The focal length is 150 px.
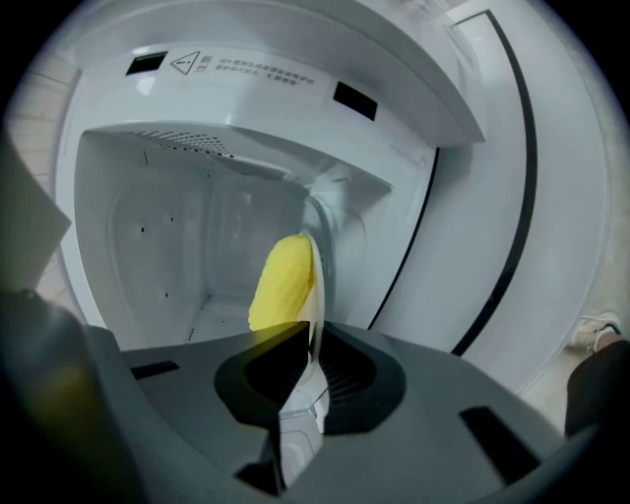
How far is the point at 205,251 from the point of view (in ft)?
0.921

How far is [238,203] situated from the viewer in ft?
0.863

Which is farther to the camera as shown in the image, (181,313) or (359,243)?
(181,313)

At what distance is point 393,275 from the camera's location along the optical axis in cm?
9.4

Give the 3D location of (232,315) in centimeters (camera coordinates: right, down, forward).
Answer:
(-17.9, 14.4, 28.6)

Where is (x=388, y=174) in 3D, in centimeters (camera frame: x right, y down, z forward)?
(3.9, -4.0, 7.0)

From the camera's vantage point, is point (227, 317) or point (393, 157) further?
point (227, 317)

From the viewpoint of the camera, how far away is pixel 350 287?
110 millimetres

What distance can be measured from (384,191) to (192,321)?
368 millimetres

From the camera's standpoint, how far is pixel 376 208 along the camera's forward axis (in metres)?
0.088

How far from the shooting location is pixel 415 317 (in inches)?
3.62

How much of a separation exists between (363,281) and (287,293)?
58mm

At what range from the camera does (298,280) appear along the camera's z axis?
0.370 feet

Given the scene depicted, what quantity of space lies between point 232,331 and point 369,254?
0.997ft

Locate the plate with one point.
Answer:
(315, 295)

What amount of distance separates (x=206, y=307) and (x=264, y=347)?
1.038ft

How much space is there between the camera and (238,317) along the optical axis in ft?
0.944

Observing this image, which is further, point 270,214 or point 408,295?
point 270,214
